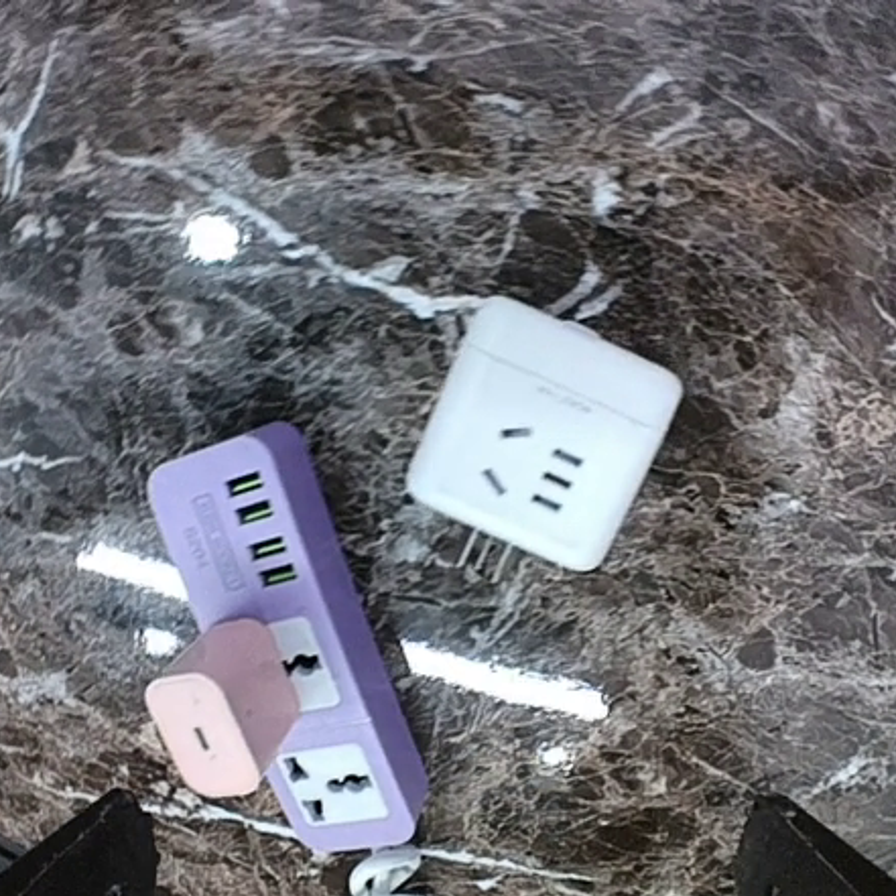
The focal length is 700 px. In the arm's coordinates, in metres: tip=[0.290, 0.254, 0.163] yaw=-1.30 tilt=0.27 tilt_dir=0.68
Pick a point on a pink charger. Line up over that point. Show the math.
Pink charger: pixel (222, 708)
Where the gripper would land: (498, 555)
Gap right in the image ~ -0.074 m
Gap up in the image ~ -0.027 m
Image right, in the arm's axes = (cos(yaw), sin(yaw)) = (cos(-1.30), sin(-1.30)) = (0.267, -0.964)
Image up, in the arm's axes = (-sin(yaw), cos(yaw)) = (0.964, 0.267)
Move = gap right * image right + gap up * image up = -0.074 * (0.267, -0.964) + (-0.027) * (0.964, 0.267) = (-0.046, 0.064) m
Goal = tip + move = (0.290, 0.254) + (-0.046, 0.064) = (0.244, 0.318) m
Distance to move = sqrt((-0.046)**2 + 0.064**2) = 0.079 m
Lined up to begin with (within 0.02 m)? 0.079 >= 0.02, so no
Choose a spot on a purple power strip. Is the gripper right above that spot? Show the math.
Purple power strip: pixel (324, 610)
Where the gripper would land: (498, 555)
Gap right in the image ~ -0.054 m
Gap up in the image ~ -0.012 m
Image right, in the arm's axes = (cos(yaw), sin(yaw)) = (cos(-1.30), sin(-1.30)) = (0.267, -0.964)
Image up, in the arm's axes = (-sin(yaw), cos(yaw)) = (0.964, 0.267)
Move = gap right * image right + gap up * image up = -0.054 * (0.267, -0.964) + (-0.012) * (0.964, 0.267) = (-0.026, 0.049) m
Goal = tip + move = (0.290, 0.254) + (-0.026, 0.049) = (0.264, 0.303) m
Distance to move = sqrt((-0.026)**2 + 0.049**2) = 0.055 m
Lined up (within 0.02 m)? 0.055 >= 0.02, so no
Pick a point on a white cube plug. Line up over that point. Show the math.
White cube plug: pixel (541, 433)
Where the gripper would land: (498, 555)
Gap right in the image ~ 0.013 m
Gap up in the image ~ 0.048 m
Image right, in the arm's axes = (cos(yaw), sin(yaw)) = (cos(-1.30), sin(-1.30)) = (0.267, -0.964)
Image up, in the arm's axes = (-sin(yaw), cos(yaw)) = (0.964, 0.267)
Move = gap right * image right + gap up * image up = 0.013 * (0.267, -0.964) + 0.048 * (0.964, 0.267) = (0.050, 0.000) m
Goal = tip + move = (0.290, 0.254) + (0.050, 0.000) = (0.340, 0.254) m
Distance to move = sqrt(0.050**2 + 0.000**2) = 0.050 m
Lined up to begin with (within 0.02 m)? 0.050 >= 0.02, so no
